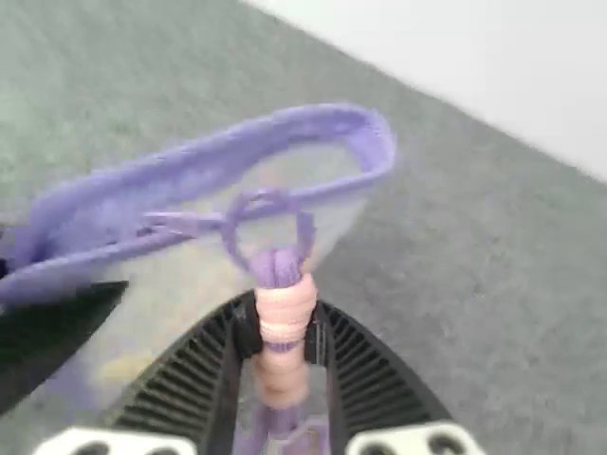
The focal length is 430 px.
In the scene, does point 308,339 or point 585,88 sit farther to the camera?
point 585,88

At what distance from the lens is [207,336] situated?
10.5 cm

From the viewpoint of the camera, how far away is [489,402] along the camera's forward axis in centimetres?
35.8

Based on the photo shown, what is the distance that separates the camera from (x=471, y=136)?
18.93 inches

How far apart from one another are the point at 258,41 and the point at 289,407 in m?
0.403

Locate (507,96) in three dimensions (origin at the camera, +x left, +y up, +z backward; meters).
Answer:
(-0.216, 0.146, -0.477)

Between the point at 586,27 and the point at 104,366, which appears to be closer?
the point at 104,366

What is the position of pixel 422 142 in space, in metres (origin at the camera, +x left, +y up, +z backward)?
(-0.116, 0.091, -0.455)

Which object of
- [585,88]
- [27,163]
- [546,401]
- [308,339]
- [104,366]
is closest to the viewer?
[308,339]

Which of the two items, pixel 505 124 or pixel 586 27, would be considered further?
pixel 505 124

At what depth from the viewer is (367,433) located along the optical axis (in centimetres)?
7.6

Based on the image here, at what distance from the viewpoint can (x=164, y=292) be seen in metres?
0.315

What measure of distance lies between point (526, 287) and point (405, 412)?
0.388m

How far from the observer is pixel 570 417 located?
0.376m

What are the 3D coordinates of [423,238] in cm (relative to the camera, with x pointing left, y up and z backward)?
(-10.5, -1.0, -40.5)

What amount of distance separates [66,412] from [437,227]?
33.3cm

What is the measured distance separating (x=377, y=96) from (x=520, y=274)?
23.5cm

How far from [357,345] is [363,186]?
315 mm

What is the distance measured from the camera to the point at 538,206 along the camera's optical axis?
468mm

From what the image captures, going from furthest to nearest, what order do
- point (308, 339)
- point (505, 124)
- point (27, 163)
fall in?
point (505, 124) → point (27, 163) → point (308, 339)

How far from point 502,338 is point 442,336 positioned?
0.203 ft

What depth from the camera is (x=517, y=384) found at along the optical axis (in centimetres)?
37.2

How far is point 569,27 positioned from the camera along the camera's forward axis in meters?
0.399
